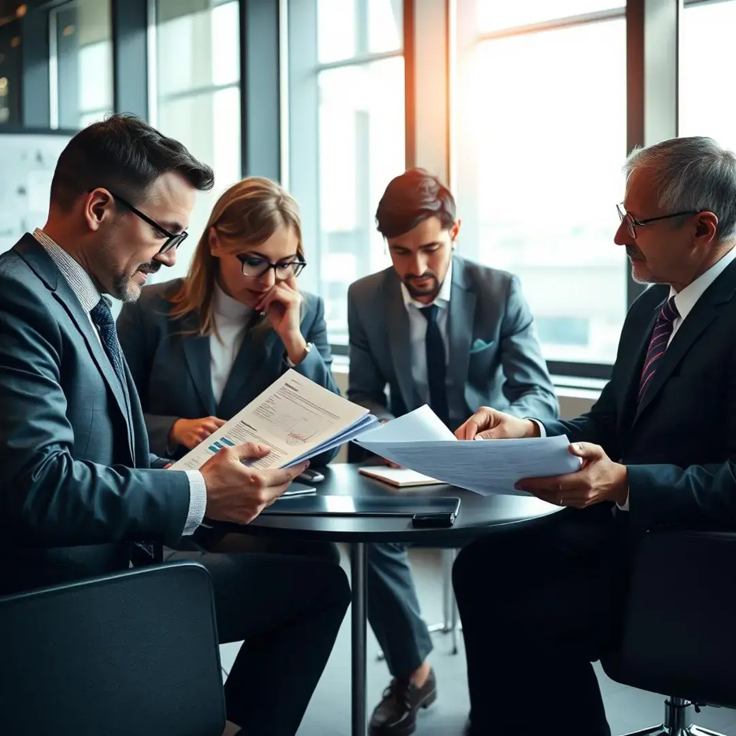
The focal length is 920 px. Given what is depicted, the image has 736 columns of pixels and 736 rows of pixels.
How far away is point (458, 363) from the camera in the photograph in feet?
9.93

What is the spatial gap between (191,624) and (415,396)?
165 centimetres

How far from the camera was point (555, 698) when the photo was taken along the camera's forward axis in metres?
2.03

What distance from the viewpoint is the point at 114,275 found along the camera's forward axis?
178cm

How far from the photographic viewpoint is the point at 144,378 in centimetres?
271

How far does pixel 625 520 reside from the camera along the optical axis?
2115mm

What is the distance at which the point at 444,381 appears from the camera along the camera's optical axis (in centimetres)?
304

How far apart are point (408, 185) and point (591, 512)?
1.22 m

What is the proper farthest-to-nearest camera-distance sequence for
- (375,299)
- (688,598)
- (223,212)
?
1. (375,299)
2. (223,212)
3. (688,598)

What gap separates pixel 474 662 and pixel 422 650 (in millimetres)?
754

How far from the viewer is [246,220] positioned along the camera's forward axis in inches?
103

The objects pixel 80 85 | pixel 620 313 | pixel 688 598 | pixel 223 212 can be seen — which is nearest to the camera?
pixel 688 598

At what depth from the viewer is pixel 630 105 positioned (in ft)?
12.3

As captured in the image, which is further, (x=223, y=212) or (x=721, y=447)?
(x=223, y=212)

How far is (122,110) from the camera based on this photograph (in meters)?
6.41

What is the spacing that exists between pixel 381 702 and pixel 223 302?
1298mm

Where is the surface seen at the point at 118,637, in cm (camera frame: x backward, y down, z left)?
(-142, 42, 38)

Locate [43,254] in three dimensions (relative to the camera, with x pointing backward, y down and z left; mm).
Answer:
(-1660, -204, 583)

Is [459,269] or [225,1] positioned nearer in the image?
[459,269]

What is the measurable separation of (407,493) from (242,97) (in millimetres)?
4100

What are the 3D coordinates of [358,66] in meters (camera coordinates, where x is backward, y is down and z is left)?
(-5.40, -1.76, 0.05)

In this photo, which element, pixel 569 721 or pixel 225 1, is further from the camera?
pixel 225 1

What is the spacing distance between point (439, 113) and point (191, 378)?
97.9 inches
